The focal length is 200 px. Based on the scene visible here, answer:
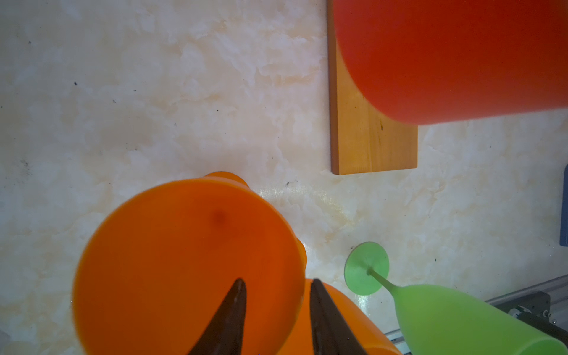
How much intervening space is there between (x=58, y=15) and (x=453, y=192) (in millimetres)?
538

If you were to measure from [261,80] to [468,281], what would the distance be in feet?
1.501

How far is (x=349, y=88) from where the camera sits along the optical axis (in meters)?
0.241

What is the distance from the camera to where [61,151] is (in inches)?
7.82

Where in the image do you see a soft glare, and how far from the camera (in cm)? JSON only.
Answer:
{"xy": [307, 197], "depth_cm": 26.2}

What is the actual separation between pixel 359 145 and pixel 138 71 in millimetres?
261

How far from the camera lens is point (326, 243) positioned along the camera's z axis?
274mm

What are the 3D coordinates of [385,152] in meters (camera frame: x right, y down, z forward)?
(0.143, -0.031, 0.261)

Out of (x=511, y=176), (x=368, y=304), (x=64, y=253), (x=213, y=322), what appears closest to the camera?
(x=213, y=322)

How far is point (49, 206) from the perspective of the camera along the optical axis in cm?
20.0

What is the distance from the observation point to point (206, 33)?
0.220 metres

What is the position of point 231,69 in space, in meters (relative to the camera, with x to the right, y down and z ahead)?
(-0.052, -0.116, 0.228)

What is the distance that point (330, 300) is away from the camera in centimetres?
7.7

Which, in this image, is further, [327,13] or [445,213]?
[445,213]

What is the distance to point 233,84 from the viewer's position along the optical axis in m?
0.230

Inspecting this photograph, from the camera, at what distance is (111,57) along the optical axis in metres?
0.202

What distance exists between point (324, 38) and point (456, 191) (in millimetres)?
303

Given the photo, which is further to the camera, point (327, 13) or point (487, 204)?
point (487, 204)
